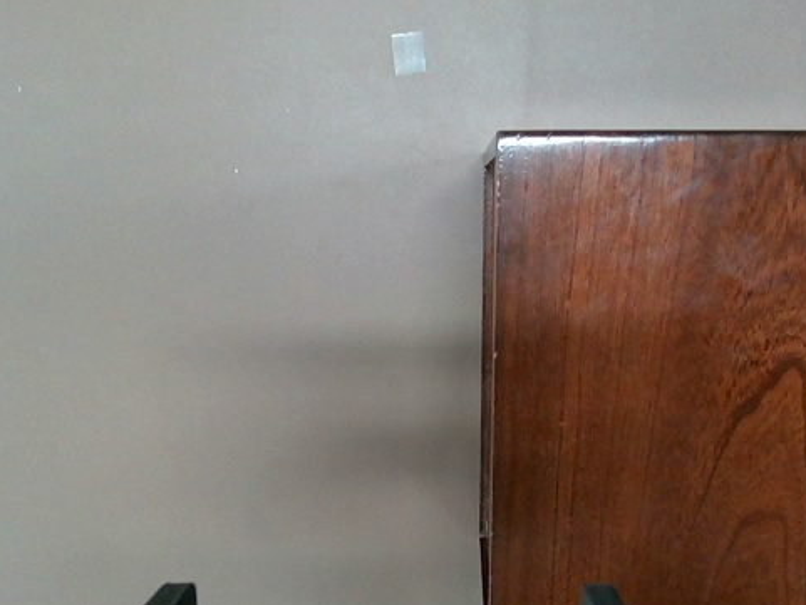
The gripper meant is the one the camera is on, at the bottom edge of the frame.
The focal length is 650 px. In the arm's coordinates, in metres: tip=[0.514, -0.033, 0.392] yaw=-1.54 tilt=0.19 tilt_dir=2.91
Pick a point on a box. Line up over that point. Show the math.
Box: pixel (719, 414)
Where the gripper would land: (440, 302)
Offset right in the image ≈ 0.155 m
Offset up in the image ≈ -0.023 m
Image right, in the arm's axes = (cos(yaw), sin(yaw)) = (cos(-1.54), sin(-1.54)) = (0.031, -1.000)
Image up, in the arm's axes = (-sin(yaw), cos(yaw)) = (1.000, 0.031)
Move = offset right × image right + offset up × image up = 0.155 × (0.031, -1.000) + (-0.023) × (1.000, 0.031) = (-0.018, -0.156) m
Target = tip + move = (0.514, -0.033) + (-0.018, -0.156) = (0.496, -0.189) m
Distance to move = √((-0.018)² + (-0.156)²) = 0.157 m
Lined up before the move (within 0.02 m)? 0.157 ≥ 0.02, so no
